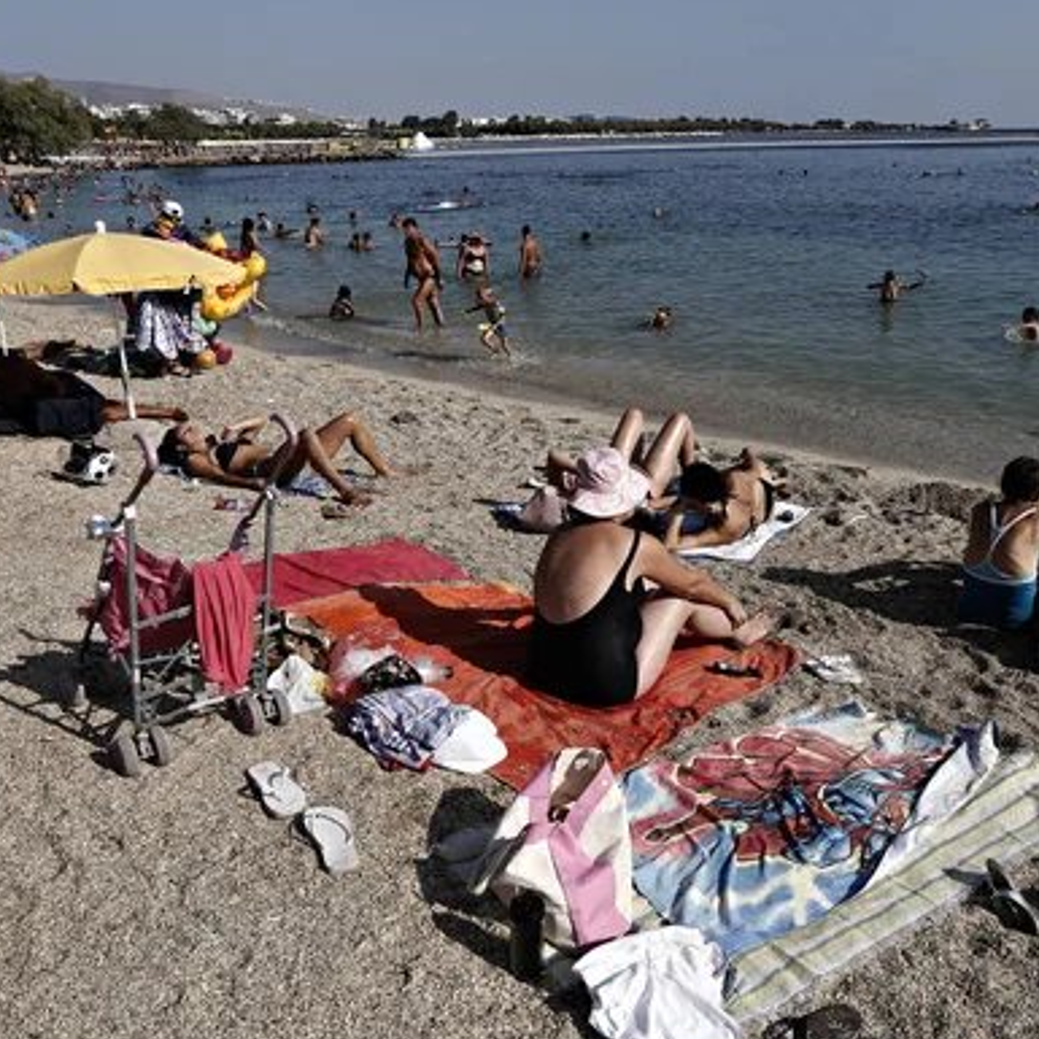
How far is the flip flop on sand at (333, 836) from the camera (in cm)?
409.2
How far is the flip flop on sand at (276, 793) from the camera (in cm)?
436.3
